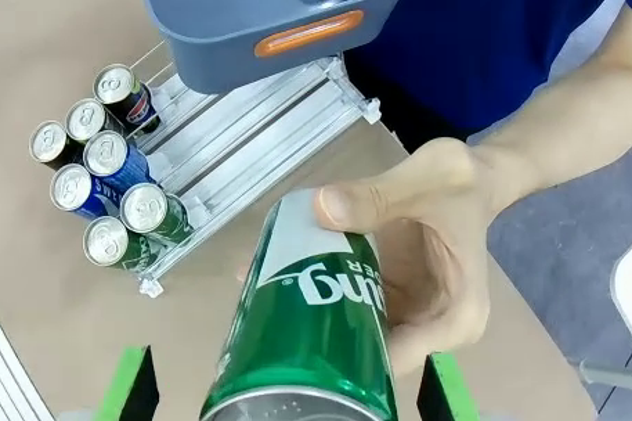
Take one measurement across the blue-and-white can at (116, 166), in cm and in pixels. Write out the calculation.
True span ≈ 5.0 cm
Edge pixels: (104, 182), (133, 147)
Span in pixels = sqrt((133 - 104)^2 + (182 - 147)^2) = 45 px
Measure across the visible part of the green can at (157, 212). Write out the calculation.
True span ≈ 4.7 cm
Edge pixels: (149, 235), (165, 193)
Span in pixels = sqrt((165 - 149)^2 + (235 - 193)^2) = 45 px
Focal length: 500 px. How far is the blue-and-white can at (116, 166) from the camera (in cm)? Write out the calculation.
Distance = focal length * true span / span in pixels = 500 * 5.0 / 45 = 55.6 cm
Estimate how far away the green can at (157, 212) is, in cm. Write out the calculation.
Distance = focal length * true span / span in pixels = 500 * 4.7 / 45 = 52.2 cm
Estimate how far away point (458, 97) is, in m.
0.63
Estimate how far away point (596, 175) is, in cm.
145.8
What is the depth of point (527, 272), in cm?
144.2
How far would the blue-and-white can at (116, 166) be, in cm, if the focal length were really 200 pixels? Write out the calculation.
Distance = focal length * true span / span in pixels = 200 * 5.0 / 45 = 22.2 cm
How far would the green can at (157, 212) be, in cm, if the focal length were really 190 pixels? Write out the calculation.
Distance = focal length * true span / span in pixels = 190 * 4.7 / 45 = 19.8 cm
